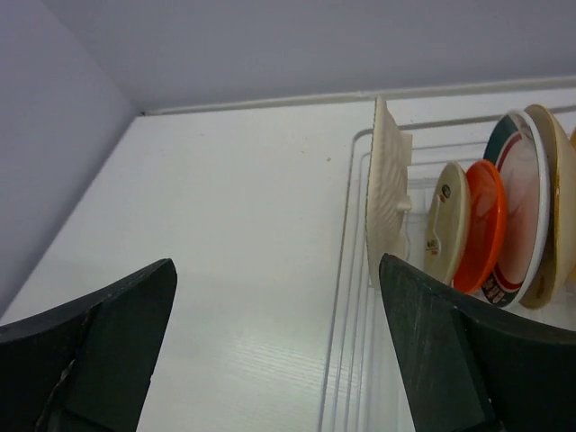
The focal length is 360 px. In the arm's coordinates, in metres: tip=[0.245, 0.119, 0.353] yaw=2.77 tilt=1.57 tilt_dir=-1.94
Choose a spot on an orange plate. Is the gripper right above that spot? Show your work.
Orange plate: at (489, 215)
Going straight down, the gripper lands at: (389, 415)
Error right in the image ≈ 0.139 m
Error up in the image ≈ 0.138 m
Image right, in the arm's axes = (cos(yaw), sin(yaw)) = (cos(2.77), sin(2.77)) = (-0.932, 0.363)
Image up, in the arm's axes = (-sin(yaw), cos(yaw)) = (-0.363, -0.932)
Move = error right × image right + error up × image up = 0.139 × (-0.932, 0.363) + 0.138 × (-0.363, -0.932) = (-0.180, -0.078) m
New position = tip + move = (0.245, 0.119) + (-0.180, -0.078) = (0.065, 0.041) m
Distance to move = √((-0.180)² + (-0.078)²) = 0.196 m
Lined up (within 0.02 m)? 0.196 ≥ 0.02, so no
